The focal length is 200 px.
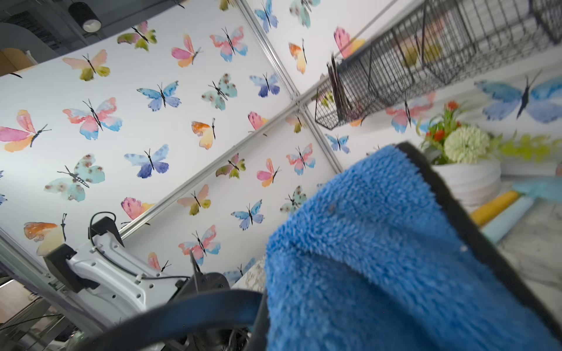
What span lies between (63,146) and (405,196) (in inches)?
35.80

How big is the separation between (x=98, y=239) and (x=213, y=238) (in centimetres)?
46.5

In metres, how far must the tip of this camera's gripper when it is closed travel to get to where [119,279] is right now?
0.352

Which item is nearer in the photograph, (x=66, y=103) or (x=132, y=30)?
(x=66, y=103)

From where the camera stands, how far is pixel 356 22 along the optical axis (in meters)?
0.510

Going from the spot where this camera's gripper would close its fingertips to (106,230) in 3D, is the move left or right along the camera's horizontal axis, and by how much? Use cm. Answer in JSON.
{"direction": "left", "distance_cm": 31.9}

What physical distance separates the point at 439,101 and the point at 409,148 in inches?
21.65

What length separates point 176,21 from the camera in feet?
2.397

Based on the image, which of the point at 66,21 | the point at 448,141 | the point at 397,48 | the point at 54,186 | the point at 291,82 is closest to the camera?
the point at 448,141

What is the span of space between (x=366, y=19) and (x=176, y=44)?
0.661 meters

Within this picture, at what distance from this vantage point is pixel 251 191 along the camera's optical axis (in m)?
0.839

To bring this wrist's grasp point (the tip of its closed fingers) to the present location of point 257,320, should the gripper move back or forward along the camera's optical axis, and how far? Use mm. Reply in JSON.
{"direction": "back", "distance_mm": 28}

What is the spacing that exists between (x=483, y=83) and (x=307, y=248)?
0.553 m

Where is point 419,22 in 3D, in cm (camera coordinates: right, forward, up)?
(27.2, 38.9, 28.1)

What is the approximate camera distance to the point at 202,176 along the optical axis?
2.332ft

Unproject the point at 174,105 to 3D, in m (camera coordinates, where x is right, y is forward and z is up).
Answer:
(-0.405, 0.736, 0.241)

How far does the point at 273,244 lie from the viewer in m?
0.077

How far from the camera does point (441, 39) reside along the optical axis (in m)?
0.392

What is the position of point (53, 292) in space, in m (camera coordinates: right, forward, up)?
(-0.656, 0.562, -0.315)

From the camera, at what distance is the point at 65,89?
0.615 m

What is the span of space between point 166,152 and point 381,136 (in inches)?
30.38

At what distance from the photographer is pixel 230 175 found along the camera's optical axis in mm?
807

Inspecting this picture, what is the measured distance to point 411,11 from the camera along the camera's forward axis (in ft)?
1.247

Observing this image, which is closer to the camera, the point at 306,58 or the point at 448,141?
the point at 448,141

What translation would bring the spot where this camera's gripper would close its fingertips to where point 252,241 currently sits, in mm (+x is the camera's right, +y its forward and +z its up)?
(-129, 741, -216)

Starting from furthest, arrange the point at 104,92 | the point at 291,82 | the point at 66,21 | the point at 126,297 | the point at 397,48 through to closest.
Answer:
1. the point at 66,21
2. the point at 291,82
3. the point at 104,92
4. the point at 397,48
5. the point at 126,297

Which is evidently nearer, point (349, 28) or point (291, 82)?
point (349, 28)
